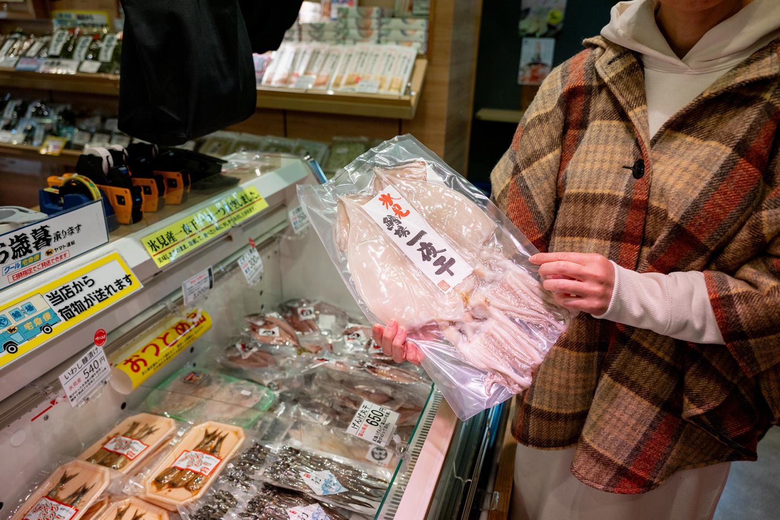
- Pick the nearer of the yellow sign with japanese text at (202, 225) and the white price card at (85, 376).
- The white price card.
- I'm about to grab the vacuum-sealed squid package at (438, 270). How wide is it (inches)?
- Approx. 8.9 inches.
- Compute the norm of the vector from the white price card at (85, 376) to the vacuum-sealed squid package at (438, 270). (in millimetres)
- Approx. 513 millimetres.
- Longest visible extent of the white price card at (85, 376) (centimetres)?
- Approx. 8.4 centimetres.
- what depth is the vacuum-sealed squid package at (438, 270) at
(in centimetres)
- Approx. 83.5 centimetres.
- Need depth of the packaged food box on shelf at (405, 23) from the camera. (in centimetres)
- Approx. 205.4 centimetres.
